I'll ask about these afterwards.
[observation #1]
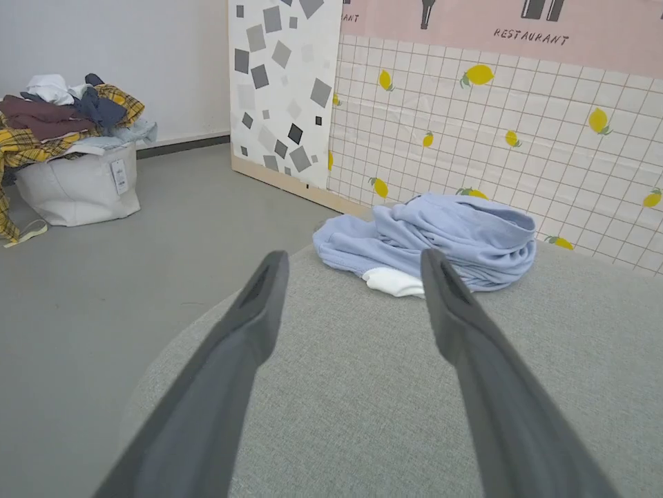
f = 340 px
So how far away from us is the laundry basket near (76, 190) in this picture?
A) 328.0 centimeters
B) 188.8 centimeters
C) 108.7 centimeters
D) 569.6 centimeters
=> C)
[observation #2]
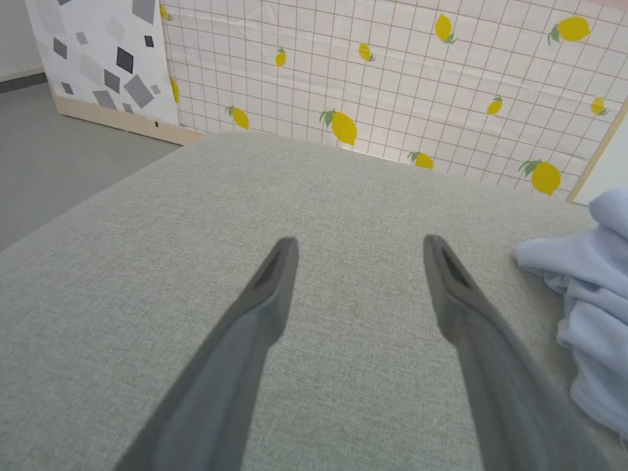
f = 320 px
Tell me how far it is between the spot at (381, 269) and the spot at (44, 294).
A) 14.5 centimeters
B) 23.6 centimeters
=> B)
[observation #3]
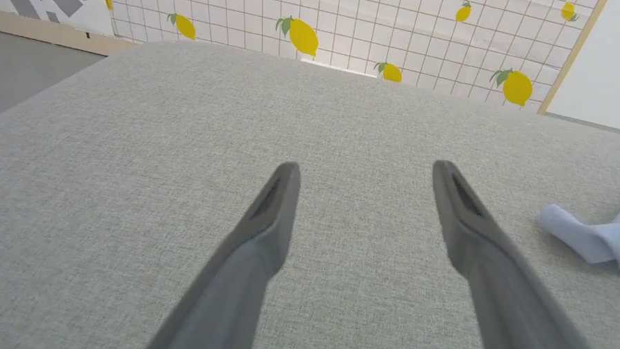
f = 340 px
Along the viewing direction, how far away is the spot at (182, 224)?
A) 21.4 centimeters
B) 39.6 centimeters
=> A)
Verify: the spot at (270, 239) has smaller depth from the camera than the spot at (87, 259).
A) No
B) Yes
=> B)
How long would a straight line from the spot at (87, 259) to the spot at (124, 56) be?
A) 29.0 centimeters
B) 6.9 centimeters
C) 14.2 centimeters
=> A)
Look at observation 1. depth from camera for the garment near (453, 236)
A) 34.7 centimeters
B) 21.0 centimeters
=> A)
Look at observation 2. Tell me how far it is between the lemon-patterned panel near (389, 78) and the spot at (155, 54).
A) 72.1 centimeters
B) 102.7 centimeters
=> A)
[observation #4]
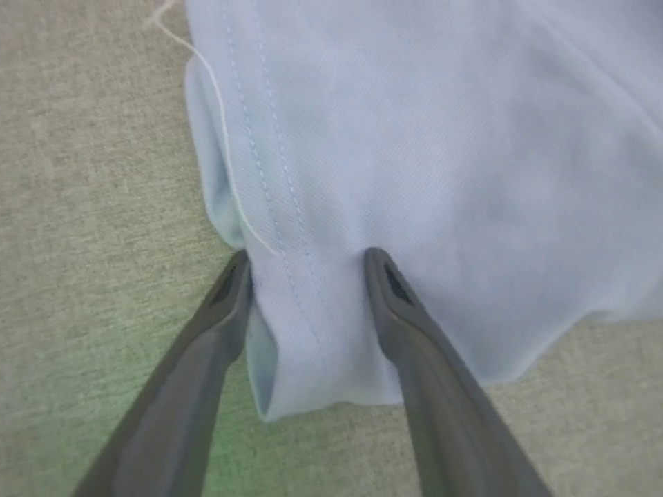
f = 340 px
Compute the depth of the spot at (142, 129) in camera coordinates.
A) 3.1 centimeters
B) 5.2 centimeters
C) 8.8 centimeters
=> C)
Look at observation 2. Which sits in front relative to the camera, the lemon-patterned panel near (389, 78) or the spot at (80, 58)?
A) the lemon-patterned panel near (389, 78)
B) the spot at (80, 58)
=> A)
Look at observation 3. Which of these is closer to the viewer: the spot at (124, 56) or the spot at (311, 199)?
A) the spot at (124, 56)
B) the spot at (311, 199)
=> B)
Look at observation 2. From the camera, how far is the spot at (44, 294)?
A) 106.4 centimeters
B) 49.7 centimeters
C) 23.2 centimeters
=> C)
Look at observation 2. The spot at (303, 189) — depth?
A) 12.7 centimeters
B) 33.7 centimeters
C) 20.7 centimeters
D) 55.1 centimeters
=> B)
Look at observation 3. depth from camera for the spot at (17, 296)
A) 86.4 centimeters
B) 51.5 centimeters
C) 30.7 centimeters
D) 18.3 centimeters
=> D)
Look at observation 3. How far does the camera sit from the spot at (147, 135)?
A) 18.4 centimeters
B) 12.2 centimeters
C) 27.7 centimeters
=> C)
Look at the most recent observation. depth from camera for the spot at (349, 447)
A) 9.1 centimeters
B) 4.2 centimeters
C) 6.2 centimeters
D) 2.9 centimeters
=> A)
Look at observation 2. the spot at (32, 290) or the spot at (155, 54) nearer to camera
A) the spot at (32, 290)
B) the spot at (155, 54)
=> A)
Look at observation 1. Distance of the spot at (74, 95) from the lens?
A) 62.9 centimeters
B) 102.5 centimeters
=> B)
